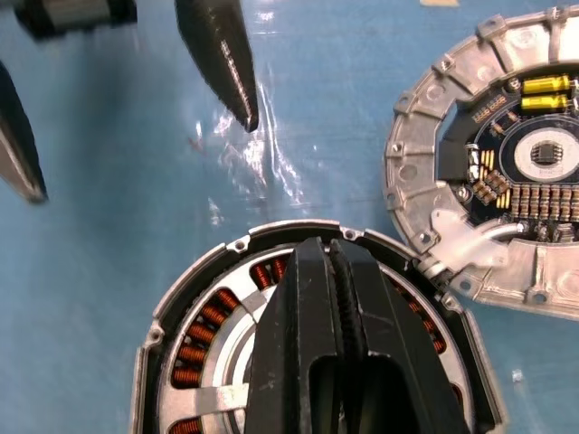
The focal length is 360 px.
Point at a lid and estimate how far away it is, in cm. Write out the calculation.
Pixel: (481, 157)
Endpoints: (481, 23), (481, 301)
Size in the image = 301 − 23 = 278 px
Physical size ≈ 8.8 cm
Depth = focal length × physical size / size in the image = 360 × 8.8 / 278 = 11.4 cm
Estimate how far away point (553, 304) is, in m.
0.093
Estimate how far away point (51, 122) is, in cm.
18.2
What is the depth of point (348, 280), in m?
0.075
